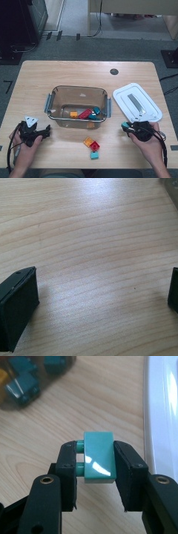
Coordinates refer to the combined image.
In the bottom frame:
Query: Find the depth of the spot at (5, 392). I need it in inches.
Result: 6.1 in.
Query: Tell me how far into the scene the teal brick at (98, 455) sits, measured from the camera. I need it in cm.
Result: 9.6 cm.
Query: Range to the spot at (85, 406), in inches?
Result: 7.1 in.
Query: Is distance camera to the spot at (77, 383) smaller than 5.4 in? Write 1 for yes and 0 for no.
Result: 0
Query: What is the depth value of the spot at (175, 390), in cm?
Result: 17.8 cm.
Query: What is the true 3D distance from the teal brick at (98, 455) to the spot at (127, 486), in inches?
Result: 1.0 in.
